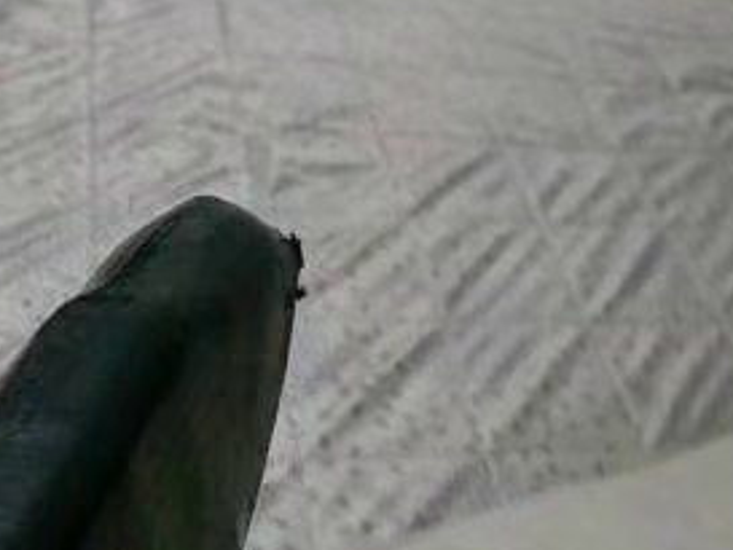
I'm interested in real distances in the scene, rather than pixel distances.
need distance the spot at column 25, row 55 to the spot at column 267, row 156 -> 18.5 centimetres.
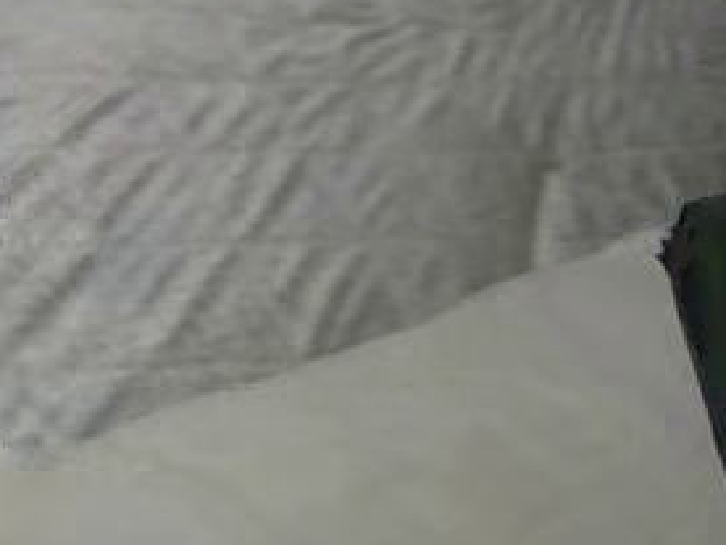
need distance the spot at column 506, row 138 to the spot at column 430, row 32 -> 15.0 centimetres.
